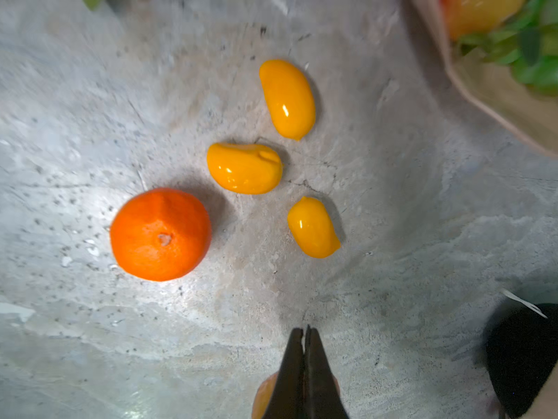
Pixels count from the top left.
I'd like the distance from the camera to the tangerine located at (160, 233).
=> 10.9 cm
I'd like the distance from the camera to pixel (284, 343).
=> 16.7 cm
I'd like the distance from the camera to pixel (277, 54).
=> 13.1 cm
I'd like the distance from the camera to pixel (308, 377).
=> 6.7 cm
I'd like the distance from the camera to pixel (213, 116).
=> 13.1 cm
